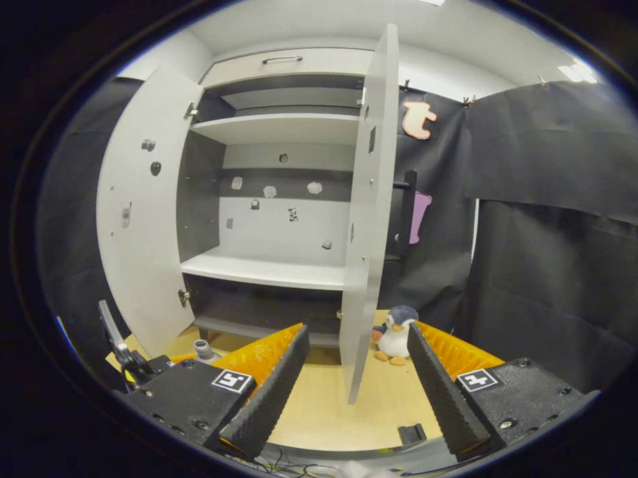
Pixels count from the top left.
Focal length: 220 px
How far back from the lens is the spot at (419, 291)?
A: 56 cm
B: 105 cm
B
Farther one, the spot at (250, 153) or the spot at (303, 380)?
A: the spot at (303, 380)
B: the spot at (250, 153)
B
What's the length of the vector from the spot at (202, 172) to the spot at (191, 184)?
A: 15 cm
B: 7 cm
B
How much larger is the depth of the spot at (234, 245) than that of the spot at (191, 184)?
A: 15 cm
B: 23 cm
B
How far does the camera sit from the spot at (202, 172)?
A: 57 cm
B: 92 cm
A
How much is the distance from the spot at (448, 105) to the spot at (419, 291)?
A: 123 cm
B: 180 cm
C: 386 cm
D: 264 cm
A
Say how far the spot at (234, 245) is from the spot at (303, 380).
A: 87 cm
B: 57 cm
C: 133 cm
B
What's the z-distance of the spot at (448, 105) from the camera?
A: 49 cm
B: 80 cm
B
